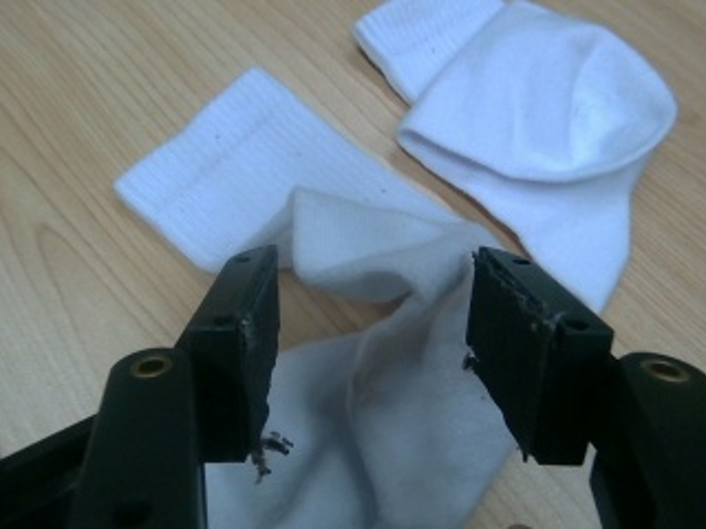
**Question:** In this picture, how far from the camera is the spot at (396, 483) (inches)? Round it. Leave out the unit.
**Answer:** 4

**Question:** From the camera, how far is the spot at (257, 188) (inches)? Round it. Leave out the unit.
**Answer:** 6

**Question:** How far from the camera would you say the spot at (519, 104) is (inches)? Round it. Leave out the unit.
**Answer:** 7

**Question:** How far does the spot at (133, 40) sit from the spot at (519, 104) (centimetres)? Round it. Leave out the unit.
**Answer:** 15

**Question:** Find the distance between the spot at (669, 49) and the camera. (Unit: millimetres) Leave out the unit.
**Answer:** 215

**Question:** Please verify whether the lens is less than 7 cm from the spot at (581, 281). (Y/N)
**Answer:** N

